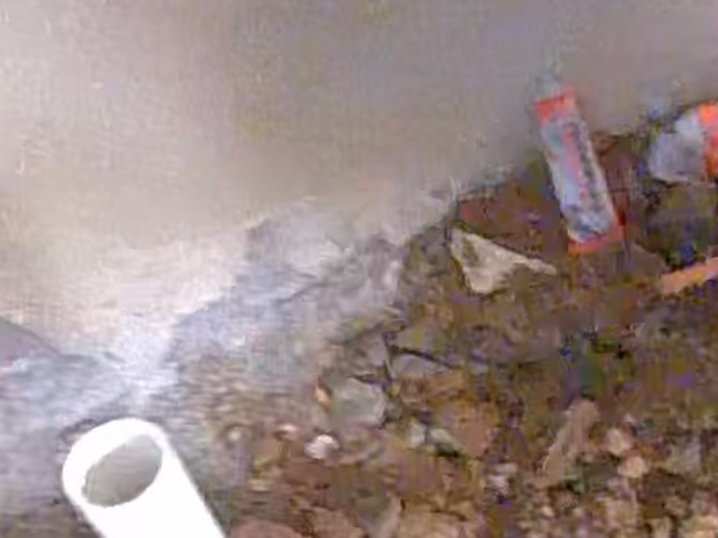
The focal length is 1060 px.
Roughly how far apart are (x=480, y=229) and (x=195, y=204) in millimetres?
199

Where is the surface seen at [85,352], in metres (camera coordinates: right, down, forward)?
(-0.163, 0.051, 0.656)

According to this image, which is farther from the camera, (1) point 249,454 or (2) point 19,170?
(1) point 249,454

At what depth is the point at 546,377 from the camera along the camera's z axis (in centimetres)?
68.3

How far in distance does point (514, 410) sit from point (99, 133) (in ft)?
0.99

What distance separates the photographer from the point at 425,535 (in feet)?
2.12

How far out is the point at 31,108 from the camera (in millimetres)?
553

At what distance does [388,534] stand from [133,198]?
0.25 m

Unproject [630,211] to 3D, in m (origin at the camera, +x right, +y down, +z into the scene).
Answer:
(0.187, -0.039, 0.717)

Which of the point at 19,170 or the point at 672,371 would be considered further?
the point at 672,371

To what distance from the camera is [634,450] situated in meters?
0.62

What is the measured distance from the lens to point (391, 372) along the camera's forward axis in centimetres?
71.7

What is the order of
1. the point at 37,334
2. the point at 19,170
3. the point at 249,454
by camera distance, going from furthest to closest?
1. the point at 249,454
2. the point at 37,334
3. the point at 19,170

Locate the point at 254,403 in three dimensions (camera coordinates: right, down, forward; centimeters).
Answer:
(-6.8, 9.0, 70.8)

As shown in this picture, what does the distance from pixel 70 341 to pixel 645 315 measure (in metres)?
0.36

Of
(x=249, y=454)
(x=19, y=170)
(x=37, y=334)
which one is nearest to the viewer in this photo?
(x=19, y=170)

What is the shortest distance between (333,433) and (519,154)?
23.0 centimetres

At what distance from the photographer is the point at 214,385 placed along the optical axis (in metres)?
0.71

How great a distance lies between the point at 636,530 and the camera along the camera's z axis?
1.990 feet

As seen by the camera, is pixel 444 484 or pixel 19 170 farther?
pixel 444 484

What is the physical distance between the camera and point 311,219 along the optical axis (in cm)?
69.1

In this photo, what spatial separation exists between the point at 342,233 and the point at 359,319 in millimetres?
61

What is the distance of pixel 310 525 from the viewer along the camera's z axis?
659 millimetres
